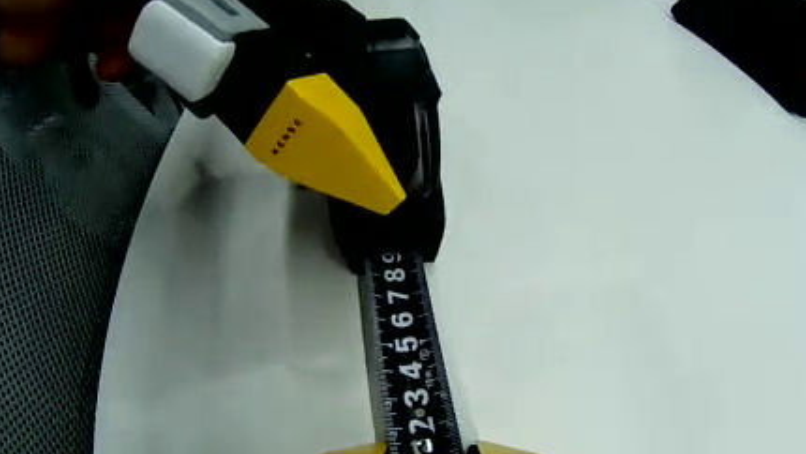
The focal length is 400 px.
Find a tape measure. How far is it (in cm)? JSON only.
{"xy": [418, 426], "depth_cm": 11.6}
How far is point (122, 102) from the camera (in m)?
0.209
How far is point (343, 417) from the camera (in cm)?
13.4
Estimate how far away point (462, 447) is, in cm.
11.5
